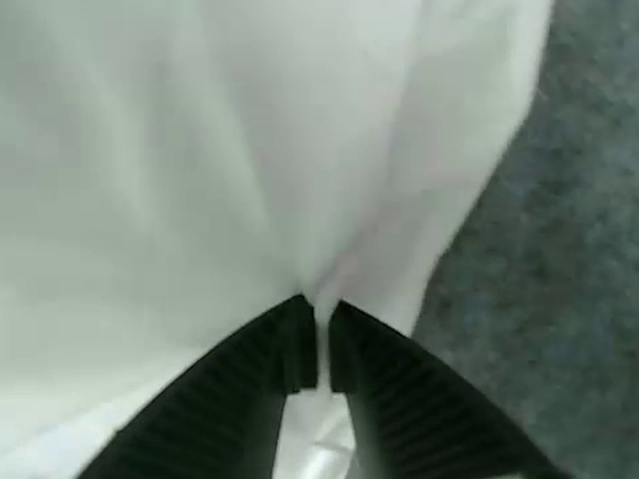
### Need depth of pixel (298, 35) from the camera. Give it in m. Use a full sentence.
Relative to the camera, pixel (298, 35) sits at a depth of 0.12 m.

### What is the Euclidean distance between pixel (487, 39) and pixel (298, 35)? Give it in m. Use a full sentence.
Pixel (487, 39) and pixel (298, 35) sit about 0.04 m from each other.

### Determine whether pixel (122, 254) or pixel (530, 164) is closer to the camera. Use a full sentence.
Comparing pixel (122, 254) with pixel (530, 164), the nearer to the camera is pixel (530, 164).

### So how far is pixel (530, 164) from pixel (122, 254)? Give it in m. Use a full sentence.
Measured in 3D, the distance from pixel (530, 164) to pixel (122, 254) is 0.10 m.

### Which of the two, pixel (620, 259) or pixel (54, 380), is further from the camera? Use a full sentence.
Between pixel (54, 380) and pixel (620, 259), the one that lies farther from the camera is pixel (54, 380).

